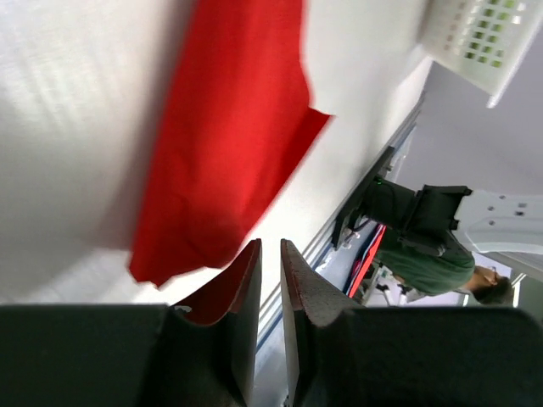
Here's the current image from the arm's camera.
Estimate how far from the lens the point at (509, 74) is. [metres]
around 0.343 metres
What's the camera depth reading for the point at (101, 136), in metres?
around 0.102 metres
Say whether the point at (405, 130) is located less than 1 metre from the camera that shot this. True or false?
true
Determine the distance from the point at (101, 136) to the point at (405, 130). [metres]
around 0.622 metres
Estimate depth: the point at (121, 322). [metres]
around 0.035 metres
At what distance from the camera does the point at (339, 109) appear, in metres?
around 0.275 metres
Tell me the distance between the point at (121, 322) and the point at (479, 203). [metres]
around 0.451 metres
